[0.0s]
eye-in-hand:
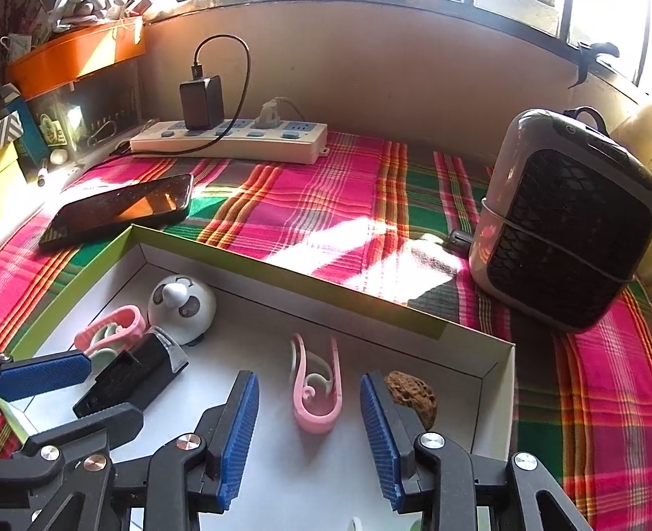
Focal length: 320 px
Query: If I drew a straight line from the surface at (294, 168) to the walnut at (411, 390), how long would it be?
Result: 26.3 cm.
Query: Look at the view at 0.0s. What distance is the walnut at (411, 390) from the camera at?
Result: 12.5 cm.
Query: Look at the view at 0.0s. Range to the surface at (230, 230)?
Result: 24.1 cm.
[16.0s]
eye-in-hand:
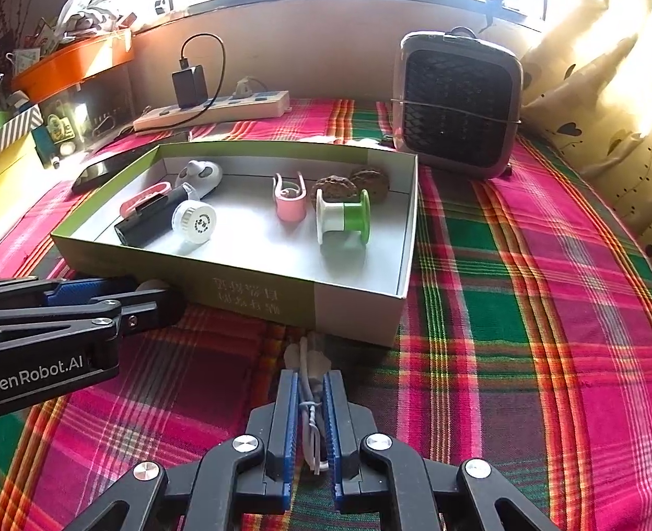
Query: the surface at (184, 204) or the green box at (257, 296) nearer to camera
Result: The green box at (257, 296).
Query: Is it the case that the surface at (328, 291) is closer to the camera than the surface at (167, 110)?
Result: Yes.
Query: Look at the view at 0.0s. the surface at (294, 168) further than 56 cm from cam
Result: No.
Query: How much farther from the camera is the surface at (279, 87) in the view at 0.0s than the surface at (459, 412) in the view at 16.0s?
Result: 30.7 cm.
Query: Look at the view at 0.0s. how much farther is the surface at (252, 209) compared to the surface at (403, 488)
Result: 19.6 cm.
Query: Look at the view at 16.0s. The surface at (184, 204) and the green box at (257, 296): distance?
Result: 9.4 cm.
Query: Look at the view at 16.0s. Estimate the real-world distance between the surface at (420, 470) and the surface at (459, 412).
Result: 7.2 cm.
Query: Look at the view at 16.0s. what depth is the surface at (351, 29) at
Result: 43.8 cm.
